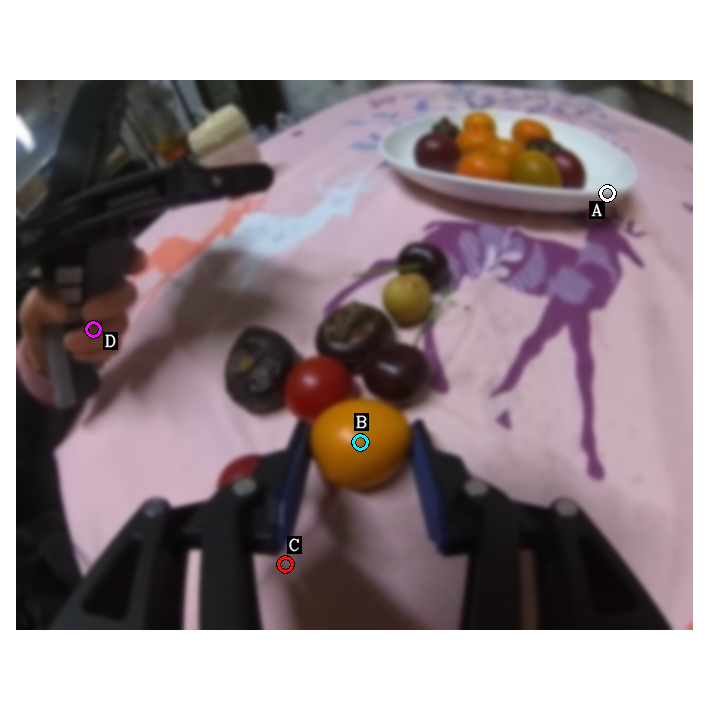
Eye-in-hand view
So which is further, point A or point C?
Point A

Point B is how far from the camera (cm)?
About 10 centimetres

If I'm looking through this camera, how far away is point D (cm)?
About 15 centimetres

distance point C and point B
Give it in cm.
About 7 centimetres

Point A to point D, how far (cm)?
About 35 centimetres

